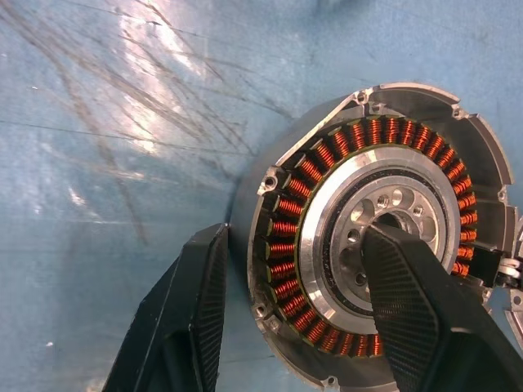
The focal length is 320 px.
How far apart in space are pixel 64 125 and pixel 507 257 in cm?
15.4

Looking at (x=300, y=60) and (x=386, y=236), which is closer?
(x=386, y=236)

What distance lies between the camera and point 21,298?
0.294ft

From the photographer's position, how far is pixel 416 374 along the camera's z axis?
0.068 m

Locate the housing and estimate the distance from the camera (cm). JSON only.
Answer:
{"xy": [333, 202], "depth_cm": 9.5}

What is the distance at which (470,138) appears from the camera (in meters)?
0.111

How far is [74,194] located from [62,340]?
43 millimetres

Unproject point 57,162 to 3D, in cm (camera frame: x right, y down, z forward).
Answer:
(-5.7, -1.0, 9.3)

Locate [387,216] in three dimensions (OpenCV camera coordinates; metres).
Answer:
(0.043, 0.006, 0.105)

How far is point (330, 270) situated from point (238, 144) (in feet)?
0.168

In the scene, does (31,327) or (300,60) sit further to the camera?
(300,60)

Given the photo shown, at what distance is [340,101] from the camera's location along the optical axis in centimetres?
9.8

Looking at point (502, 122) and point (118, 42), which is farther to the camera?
point (502, 122)

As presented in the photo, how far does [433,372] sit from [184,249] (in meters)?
0.059

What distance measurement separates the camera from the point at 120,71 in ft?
0.323

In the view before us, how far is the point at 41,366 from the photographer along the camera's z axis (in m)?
0.091

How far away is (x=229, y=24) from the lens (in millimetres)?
110

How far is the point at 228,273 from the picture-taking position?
0.367ft
